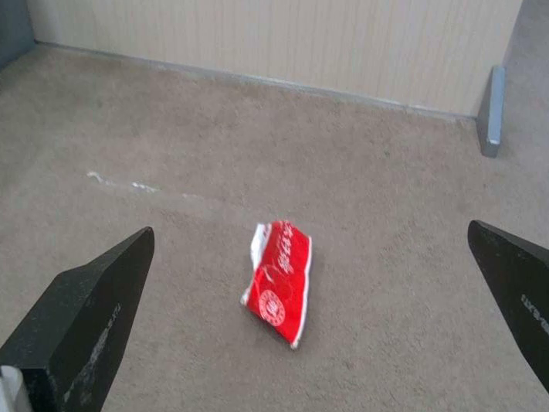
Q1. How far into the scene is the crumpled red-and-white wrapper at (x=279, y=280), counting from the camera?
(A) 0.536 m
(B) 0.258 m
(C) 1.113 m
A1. (A)

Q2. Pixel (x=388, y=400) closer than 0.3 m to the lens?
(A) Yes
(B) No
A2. (B)

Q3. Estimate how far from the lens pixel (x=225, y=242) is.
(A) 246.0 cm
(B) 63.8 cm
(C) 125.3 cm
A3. (B)

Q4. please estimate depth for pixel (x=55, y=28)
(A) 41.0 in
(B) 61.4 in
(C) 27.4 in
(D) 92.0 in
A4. (A)

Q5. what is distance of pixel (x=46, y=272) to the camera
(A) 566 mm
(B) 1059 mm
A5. (A)

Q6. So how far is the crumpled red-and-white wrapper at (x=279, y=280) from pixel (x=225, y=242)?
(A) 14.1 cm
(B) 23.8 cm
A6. (A)

